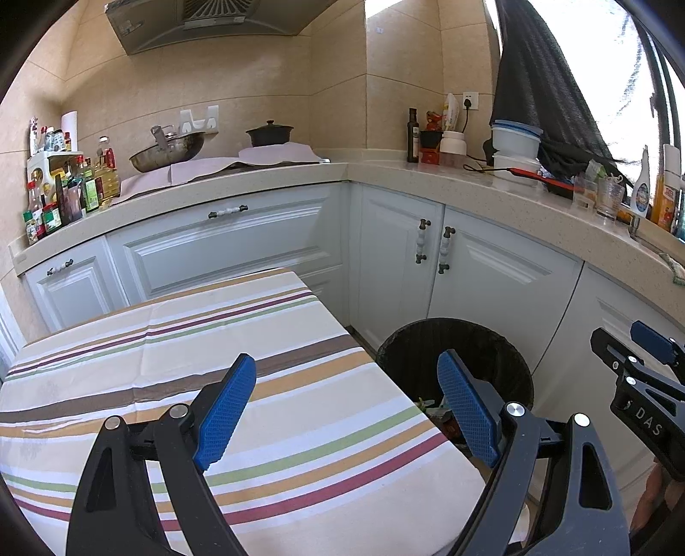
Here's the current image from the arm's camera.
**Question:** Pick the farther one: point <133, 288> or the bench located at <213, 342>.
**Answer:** Point <133, 288>.

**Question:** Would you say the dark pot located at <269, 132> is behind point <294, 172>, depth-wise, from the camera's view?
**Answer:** Yep.

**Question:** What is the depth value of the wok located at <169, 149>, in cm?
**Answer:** About 62.5 cm.

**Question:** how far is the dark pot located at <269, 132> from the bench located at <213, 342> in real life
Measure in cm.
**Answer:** About 85.3 cm.

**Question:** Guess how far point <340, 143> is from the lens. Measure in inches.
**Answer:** About 39.8 in.

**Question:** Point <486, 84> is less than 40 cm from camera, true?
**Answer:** Nope.

